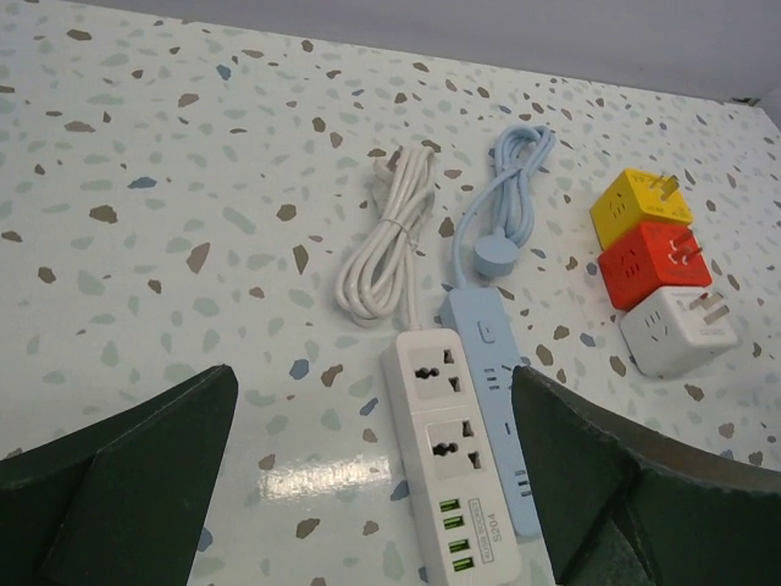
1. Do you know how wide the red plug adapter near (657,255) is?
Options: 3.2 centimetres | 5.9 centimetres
5.9 centimetres
